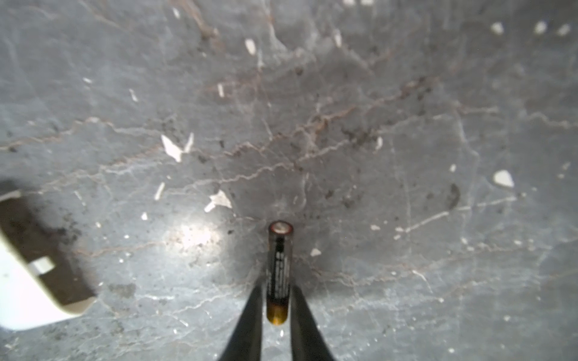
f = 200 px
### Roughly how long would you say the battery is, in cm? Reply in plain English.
Approximately 4.5 centimeters.

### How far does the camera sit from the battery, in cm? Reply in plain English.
Somewhere near 8.2 centimeters.

